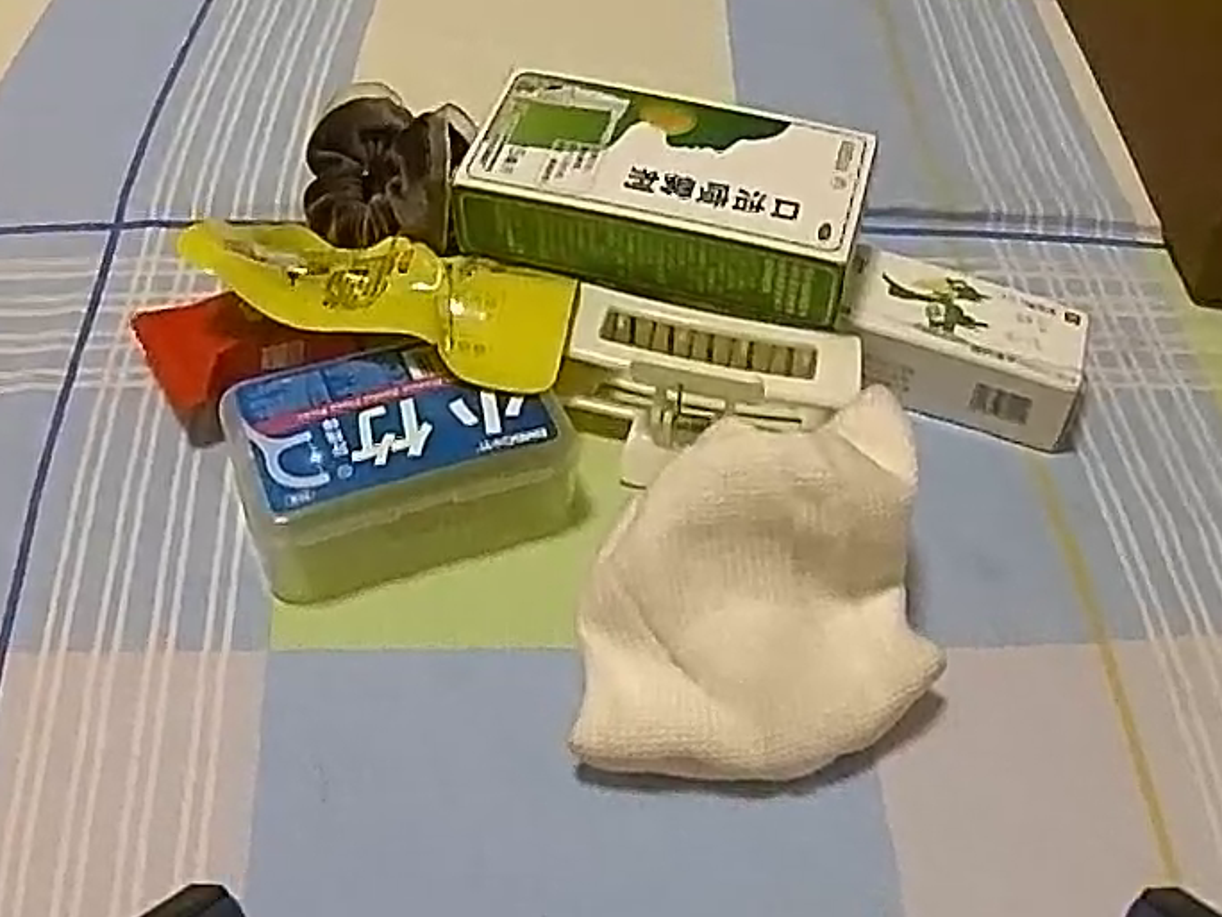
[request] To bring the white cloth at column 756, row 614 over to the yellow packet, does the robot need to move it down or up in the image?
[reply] Up.
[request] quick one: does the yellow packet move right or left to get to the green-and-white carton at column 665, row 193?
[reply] Right.
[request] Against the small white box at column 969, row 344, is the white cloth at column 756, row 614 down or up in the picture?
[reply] Down.
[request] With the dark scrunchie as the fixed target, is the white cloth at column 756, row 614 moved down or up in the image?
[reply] Up.
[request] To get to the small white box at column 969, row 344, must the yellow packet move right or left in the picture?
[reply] Right.
